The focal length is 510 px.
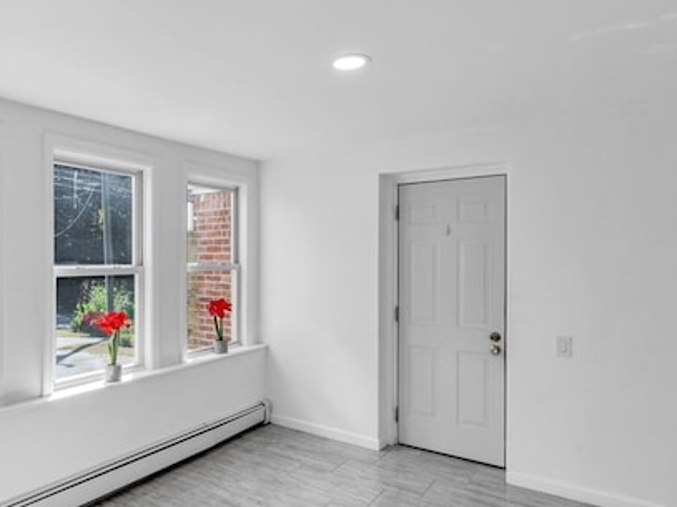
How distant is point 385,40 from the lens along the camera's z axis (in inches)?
81.3

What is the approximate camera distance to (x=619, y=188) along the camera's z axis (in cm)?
325

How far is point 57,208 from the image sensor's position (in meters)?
2.90

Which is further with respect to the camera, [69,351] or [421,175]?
[421,175]

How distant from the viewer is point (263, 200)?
178 inches

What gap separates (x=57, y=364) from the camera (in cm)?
290

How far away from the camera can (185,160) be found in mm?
3733

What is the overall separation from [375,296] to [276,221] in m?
1.10

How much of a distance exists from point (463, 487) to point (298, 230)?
224 centimetres

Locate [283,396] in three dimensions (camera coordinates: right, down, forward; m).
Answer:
(-0.49, 1.25, 4.45)

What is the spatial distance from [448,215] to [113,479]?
114 inches

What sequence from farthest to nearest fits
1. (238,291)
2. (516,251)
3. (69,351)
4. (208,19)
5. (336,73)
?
(238,291)
(516,251)
(69,351)
(336,73)
(208,19)

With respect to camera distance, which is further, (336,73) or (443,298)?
(443,298)

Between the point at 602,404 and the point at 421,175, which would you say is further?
the point at 421,175

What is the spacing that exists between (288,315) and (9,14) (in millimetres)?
3173

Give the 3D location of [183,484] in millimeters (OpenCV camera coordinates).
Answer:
(-1011, 1508, 3220)

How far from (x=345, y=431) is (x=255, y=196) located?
6.91ft

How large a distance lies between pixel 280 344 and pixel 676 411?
8.85ft

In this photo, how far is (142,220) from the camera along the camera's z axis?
348cm

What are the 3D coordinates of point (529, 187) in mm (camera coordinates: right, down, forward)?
(1200, -427, 3502)

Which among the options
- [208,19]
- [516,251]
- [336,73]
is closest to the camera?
[208,19]

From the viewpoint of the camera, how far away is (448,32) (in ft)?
6.62

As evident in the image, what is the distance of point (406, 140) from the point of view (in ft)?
12.7
